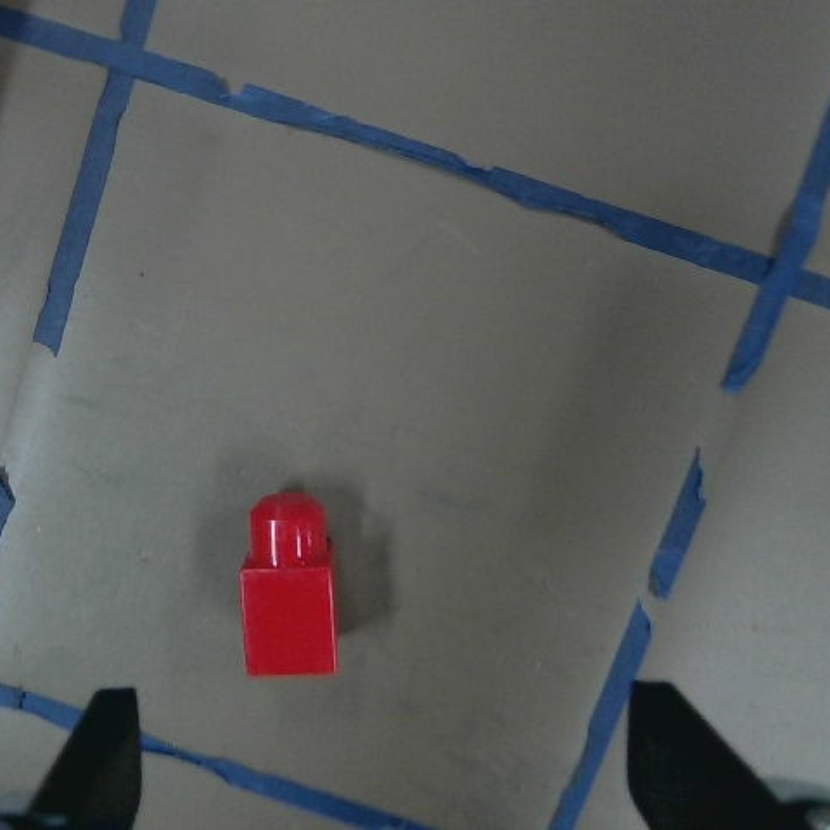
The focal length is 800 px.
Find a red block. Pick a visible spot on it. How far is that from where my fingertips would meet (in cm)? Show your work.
Where the fingertips would meet: at (379, 704), depth ≈ 16.0 cm
Red block: at (287, 592), depth ≈ 26.6 cm
Ahead = object depth - fingertip depth = 26.6 - 16.0 = 10.6 cm
Right of the fingertips ≈ -2.2 cm
Down from the fingertips ≈ 0.1 cm
Straight-line distance = sqrt(ahead^2 + right^2 + down^2) = sqrt(10.6^2 + (-2.2)^2 + 0.1^2) = 10.8 cm
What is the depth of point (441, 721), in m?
0.302
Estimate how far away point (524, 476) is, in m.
0.289
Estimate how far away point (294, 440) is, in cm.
29.0
